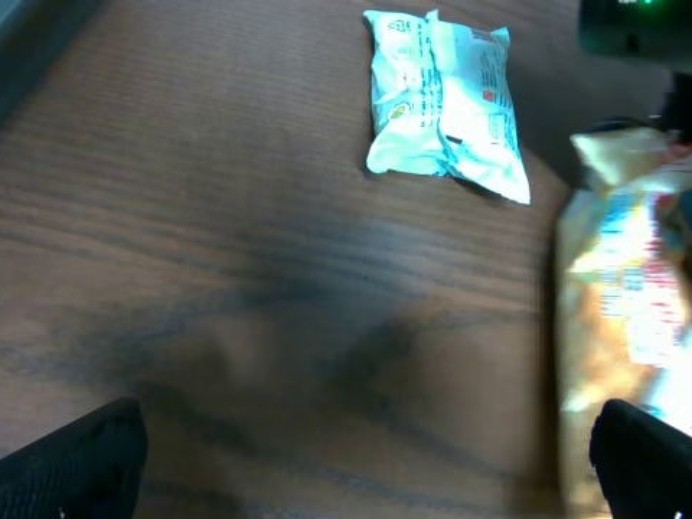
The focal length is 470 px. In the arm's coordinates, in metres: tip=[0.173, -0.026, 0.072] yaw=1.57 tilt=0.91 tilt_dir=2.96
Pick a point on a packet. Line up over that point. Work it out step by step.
Packet: at (443, 114)
Where the gripper would land: (305, 447)
Error right in the picture ≈ 0.056 m
Error up in the picture ≈ 0.152 m
Picture right, in the arm's axes = (cos(yaw), sin(yaw)) = (cos(1.57), sin(1.57)) = (0.001, 1.000)
Picture up, in the arm's axes = (-sin(yaw), cos(yaw)) = (-1.000, 0.001)
Move = error right * picture right + error up * picture up = 0.056 * (0.001, 1.000) + 0.152 * (-1.000, 0.001) = (-0.152, 0.056) m
New position = tip + move = (0.173, -0.026) + (-0.152, 0.056) = (0.021, 0.030) m
Distance to move = sqrt((-0.152)^2 + 0.056^2) = 0.162 m
Already lined up (within 0.02 m)? 0.162 >= 0.02, so no
